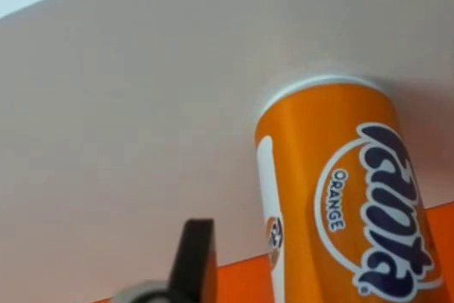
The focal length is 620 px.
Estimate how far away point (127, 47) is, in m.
0.202
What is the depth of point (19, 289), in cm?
34.0
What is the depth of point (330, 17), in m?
0.201
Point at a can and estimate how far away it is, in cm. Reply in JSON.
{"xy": [345, 211], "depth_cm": 18.9}
